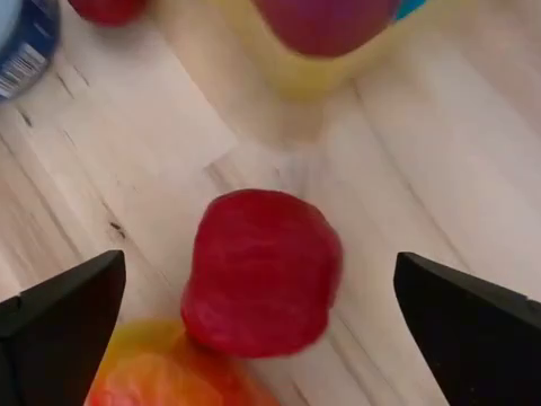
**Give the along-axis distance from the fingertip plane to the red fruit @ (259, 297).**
I'd say 0.5 centimeters.

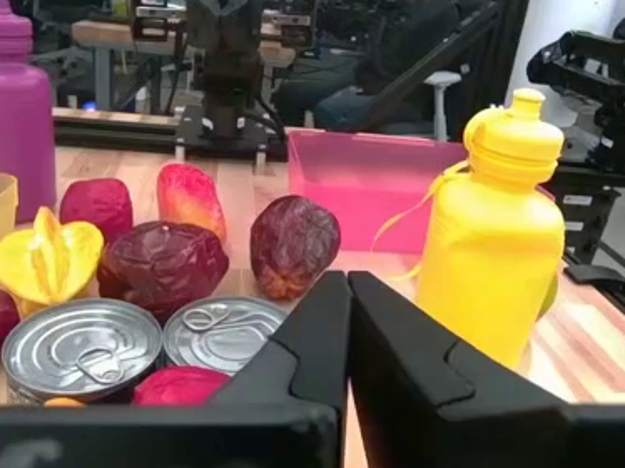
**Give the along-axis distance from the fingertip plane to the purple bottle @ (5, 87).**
I'd say 35.5 centimeters.

